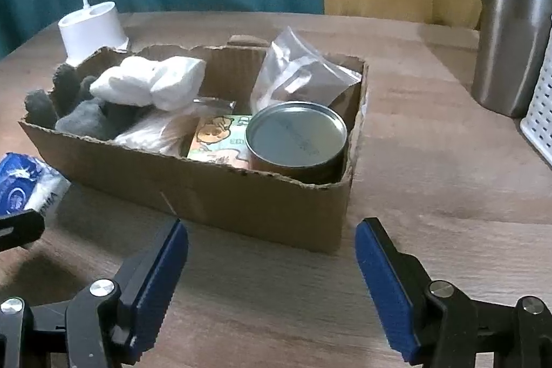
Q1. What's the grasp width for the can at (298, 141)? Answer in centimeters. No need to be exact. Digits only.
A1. 5

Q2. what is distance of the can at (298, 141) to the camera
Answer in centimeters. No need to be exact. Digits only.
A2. 17

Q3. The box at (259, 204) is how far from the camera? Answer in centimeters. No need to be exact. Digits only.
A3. 17

